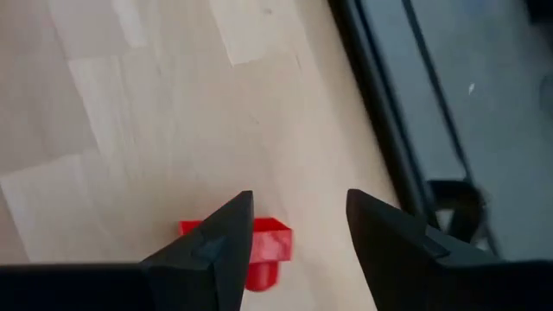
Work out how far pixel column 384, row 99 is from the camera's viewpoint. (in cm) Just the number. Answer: 23
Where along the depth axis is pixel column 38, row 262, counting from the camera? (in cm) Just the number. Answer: 15
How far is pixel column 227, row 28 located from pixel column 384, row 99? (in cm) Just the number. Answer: 13
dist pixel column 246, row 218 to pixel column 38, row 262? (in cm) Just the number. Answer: 13
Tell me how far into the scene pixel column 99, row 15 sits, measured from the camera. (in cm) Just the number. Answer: 17
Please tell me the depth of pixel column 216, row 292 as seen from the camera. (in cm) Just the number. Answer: 6
